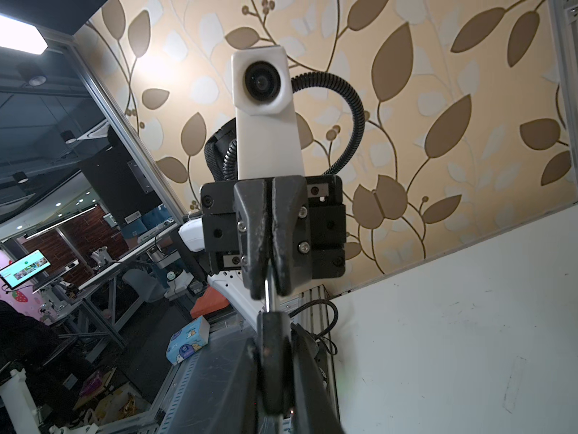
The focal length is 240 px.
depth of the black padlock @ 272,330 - 85 mm
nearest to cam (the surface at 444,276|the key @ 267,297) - the key @ 267,297
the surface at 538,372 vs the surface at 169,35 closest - the surface at 538,372
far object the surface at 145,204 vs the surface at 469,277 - the surface at 145,204
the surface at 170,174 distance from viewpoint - 727 mm
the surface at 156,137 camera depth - 688 mm
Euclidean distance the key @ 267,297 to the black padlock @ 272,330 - 12 mm
